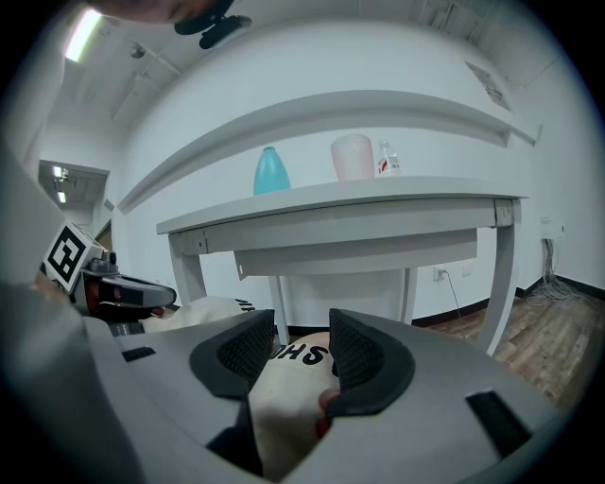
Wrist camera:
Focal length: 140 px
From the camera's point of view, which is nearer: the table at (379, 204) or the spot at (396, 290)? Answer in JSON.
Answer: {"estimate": "table at (379, 204)"}
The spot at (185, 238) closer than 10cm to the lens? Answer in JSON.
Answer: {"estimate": false}
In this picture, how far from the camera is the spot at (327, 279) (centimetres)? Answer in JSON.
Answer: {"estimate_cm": 81.2}
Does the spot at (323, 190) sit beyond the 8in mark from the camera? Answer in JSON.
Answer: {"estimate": false}
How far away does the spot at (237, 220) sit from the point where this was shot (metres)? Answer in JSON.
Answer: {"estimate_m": 0.219}
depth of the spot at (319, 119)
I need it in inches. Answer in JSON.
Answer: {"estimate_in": 30.0}
